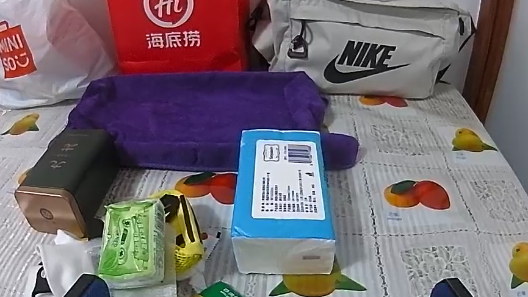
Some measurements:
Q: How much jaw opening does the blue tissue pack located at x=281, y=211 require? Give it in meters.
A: Close to 0.085 m.
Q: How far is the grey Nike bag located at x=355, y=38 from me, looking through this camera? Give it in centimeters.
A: Somewhere near 56.0 cm.
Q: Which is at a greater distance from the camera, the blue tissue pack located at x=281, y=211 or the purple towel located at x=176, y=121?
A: The purple towel is further.
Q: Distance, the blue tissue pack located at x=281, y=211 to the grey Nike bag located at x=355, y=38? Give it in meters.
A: 0.362 m
